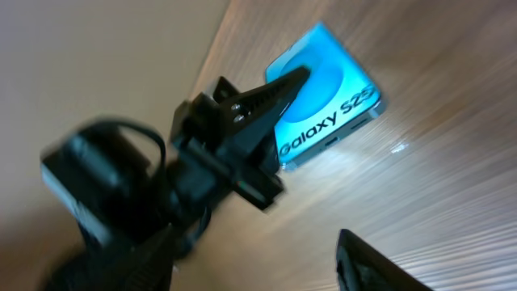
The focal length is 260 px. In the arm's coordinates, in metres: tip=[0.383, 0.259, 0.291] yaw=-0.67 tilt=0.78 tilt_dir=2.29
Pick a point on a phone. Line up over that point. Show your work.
Phone: pixel (338, 103)
Spot straight below the gripper: (441, 120)
Offset right in the image: about -0.023 m
Offset up in the image: about 0.038 m
Image right, in the arm's axes = (cos(yaw), sin(yaw)) = (cos(-0.67), sin(-0.67)) = (0.784, -0.621)
Image up, in the arm's axes = (-sin(yaw), cos(yaw)) = (0.621, 0.784)
Move = offset right * image right + offset up * image up = -0.023 * (0.784, -0.621) + 0.038 * (0.621, 0.784) = (0.006, 0.044) m
New position = tip + move = (0.383, 0.259) + (0.006, 0.044) = (0.389, 0.303) m
Distance to move = sqrt(0.006^2 + 0.044^2) = 0.044 m
Lined up before the move (within 0.02 m)? 0.044 >= 0.02, so no
